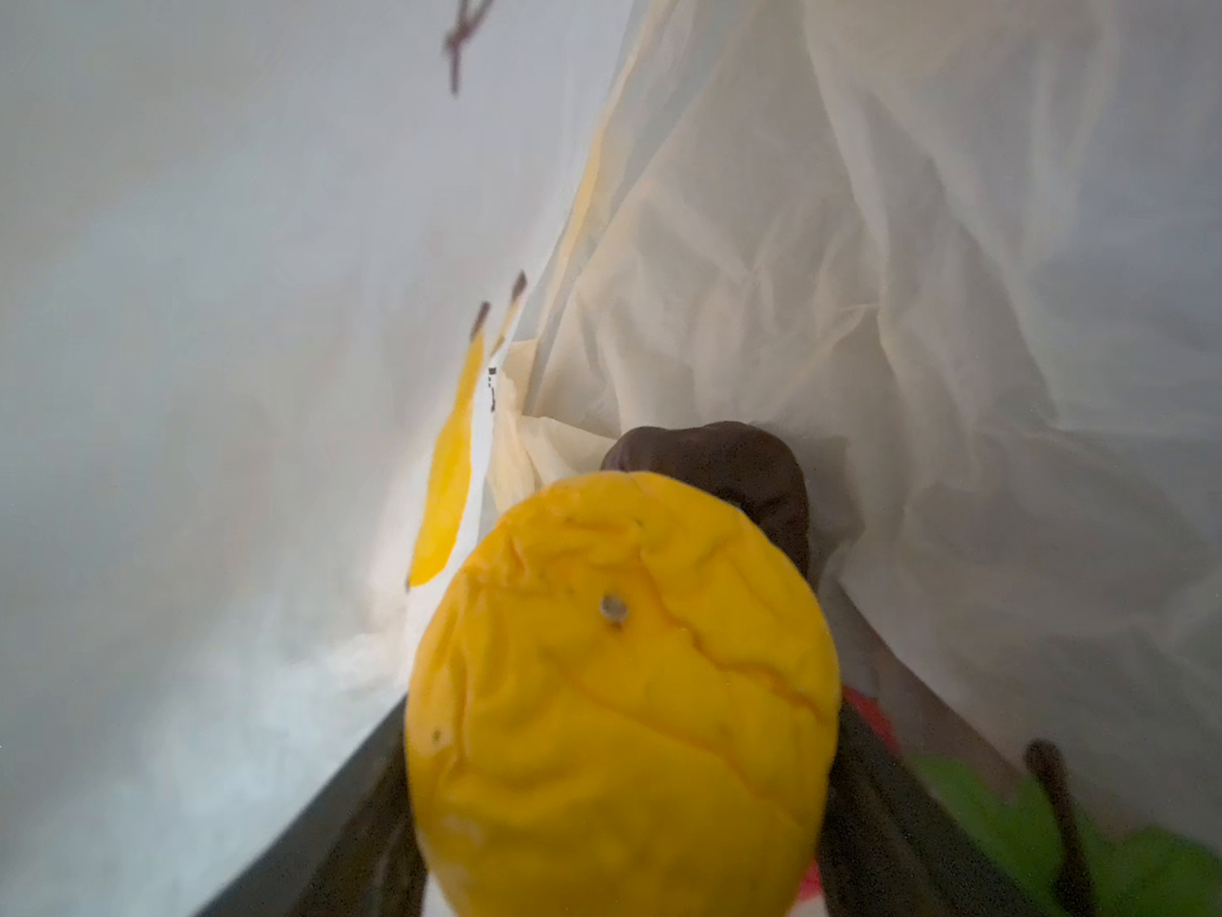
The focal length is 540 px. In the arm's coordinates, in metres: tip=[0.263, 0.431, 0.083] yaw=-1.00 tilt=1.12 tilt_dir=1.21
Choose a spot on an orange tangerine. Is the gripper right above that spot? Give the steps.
Orange tangerine: at (617, 686)
Going straight down, the gripper lands at: (629, 728)
Gap right in the image ≈ 0.023 m (measured parallel to the ground, though from here the point appears left of the landing spot)
Gap up in the image ≈ 0.009 m
Image right, in the arm's axes = (cos(yaw), sin(yaw)) = (cos(-1.00), sin(-1.00)) = (0.540, -0.841)
Image up, in the arm's axes = (-sin(yaw), cos(yaw)) = (0.841, 0.540)
Move = gap right * image right + gap up * image up = 0.023 * (0.540, -0.841) + 0.009 * (0.841, 0.540) = (0.020, -0.014) m
New position = tip + move = (0.263, 0.431) + (0.020, -0.014) = (0.283, 0.417) m
Distance to move = sqrt(0.020^2 + (-0.014)^2) = 0.024 m
Lined up (within 0.02 m)? 0.024 >= 0.02, so no
